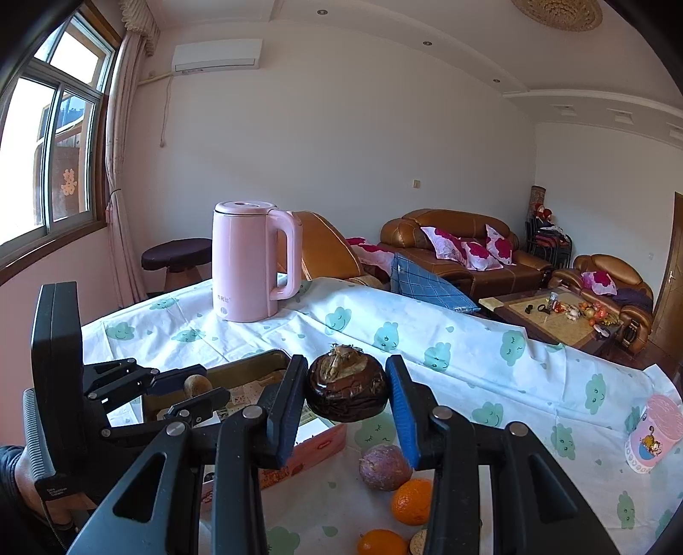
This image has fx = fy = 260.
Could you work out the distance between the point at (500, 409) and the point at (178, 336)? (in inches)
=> roughly 21.3 in
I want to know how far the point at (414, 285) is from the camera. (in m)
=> roughly 1.432 m
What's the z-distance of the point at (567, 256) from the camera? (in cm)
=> roughly 278.9 cm
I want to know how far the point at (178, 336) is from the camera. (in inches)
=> roughly 16.0 in
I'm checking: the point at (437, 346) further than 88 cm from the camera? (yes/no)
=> no
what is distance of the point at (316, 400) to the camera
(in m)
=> roughly 0.102 m
